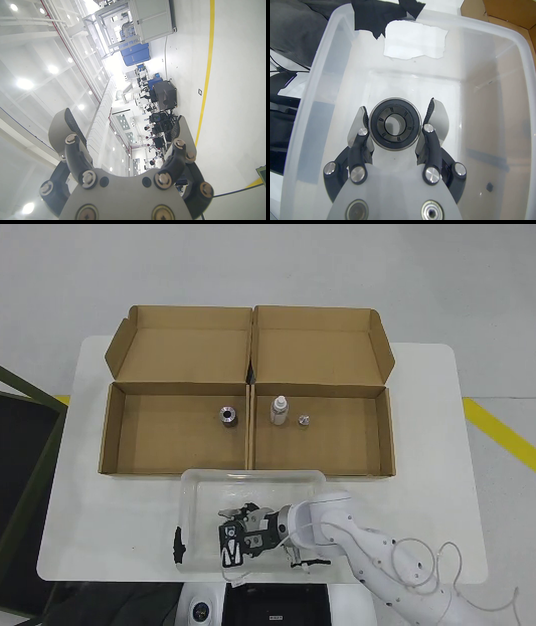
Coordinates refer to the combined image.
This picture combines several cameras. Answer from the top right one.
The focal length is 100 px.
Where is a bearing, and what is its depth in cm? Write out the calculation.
Pixel: (395, 138)
Edges: (395, 97), (395, 150)
Size in the image = 150 - 97 = 53 px
Actual size: about 5.2 cm
Distance from the camera = focal length * actual size / size in the image = 100 * 5.2 / 53 = 9.8 cm
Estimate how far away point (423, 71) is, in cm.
17.3
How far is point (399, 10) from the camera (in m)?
0.087
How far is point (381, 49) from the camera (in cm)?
13.7
